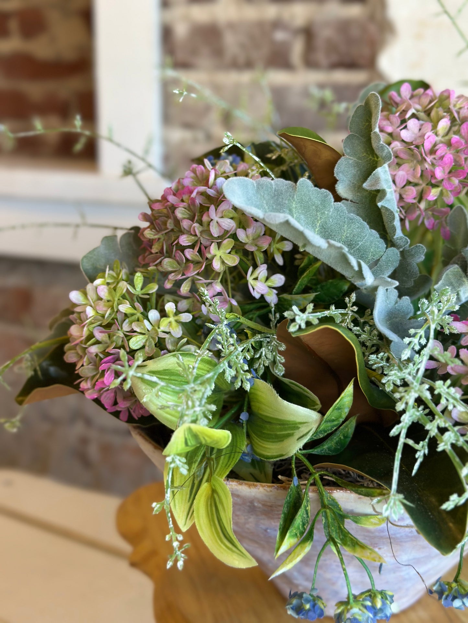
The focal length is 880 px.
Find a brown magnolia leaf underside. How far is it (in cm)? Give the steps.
Pixel: (327, 370)
Edges: (280, 324), (386, 425)
Size in pixels = sqrt((386 - 280)^2 + (425 - 324)^2) = 146 px
Physical size ≈ 10.6 cm
Distance = focal length * physical size / size in pixels = 880 * 10.6 / 146 = 63.9 cm
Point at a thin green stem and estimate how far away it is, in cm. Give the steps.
Pixel: (344, 571)
Edges: (334, 539), (352, 602)
Size in pixels = sqrt((352 - 334)^2 + (602 - 539)^2) = 66 px
Physical size ≈ 4.5 cm
Distance = focal length * physical size / size in pixels = 880 * 4.5 / 66 = 60.0 cm
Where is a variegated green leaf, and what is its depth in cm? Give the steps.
Pixel: (178, 382)
Edges: (134, 390), (224, 379)
Size in pixels = sqrt((224 - 134)^2 + (390 - 379)^2) = 91 px
Physical size ≈ 6.1 cm
Distance = focal length * physical size / size in pixels = 880 * 6.1 / 91 = 59.0 cm
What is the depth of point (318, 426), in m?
0.605
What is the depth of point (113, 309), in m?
0.608
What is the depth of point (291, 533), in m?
0.600
